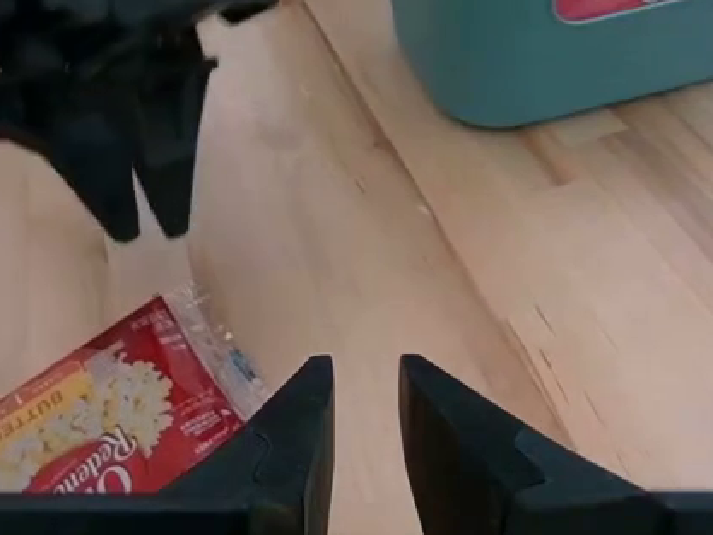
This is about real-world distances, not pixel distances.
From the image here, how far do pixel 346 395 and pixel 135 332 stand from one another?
4.16 inches

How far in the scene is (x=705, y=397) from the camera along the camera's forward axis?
245mm

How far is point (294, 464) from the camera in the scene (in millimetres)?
63

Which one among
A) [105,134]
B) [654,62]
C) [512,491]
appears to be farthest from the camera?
[654,62]

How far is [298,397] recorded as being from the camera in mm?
83

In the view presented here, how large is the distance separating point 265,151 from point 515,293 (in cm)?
17.8

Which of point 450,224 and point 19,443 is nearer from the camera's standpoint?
point 19,443

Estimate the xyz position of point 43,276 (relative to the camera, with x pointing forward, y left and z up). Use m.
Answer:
(0.305, 0.179, -0.005)

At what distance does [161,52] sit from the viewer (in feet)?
0.70

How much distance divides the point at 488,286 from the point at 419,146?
10.9 centimetres

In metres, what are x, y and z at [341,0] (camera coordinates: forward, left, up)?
(0.453, 0.013, 0.216)

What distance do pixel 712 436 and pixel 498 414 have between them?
8.12 inches

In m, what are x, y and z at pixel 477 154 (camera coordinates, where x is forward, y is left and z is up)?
(0.339, -0.072, 0.067)

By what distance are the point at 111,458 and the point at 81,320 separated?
92 mm

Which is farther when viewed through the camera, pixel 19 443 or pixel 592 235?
pixel 592 235

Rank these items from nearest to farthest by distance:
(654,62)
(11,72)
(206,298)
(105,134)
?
1. (11,72)
2. (105,134)
3. (206,298)
4. (654,62)

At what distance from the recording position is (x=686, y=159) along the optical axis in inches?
12.86

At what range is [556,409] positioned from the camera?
245 mm

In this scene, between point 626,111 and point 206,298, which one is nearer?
point 206,298

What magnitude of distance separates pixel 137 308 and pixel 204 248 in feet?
0.16

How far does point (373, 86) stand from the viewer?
1.264 ft

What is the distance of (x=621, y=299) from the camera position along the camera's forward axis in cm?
27.6

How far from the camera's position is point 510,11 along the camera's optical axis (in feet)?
0.90
